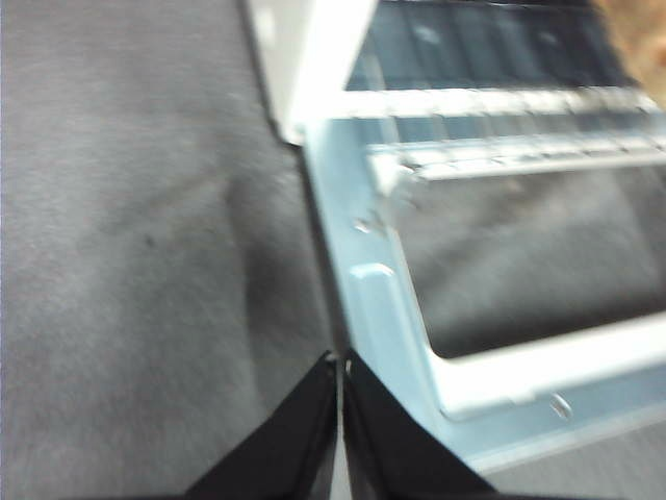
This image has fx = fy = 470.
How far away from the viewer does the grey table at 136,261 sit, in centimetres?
22.4

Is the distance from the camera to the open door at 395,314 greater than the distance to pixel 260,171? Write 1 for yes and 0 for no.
0

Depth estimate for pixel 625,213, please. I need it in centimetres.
31.9

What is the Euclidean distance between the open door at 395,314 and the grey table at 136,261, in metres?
0.124

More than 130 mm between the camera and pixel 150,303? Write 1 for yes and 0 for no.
1

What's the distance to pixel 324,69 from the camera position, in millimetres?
196

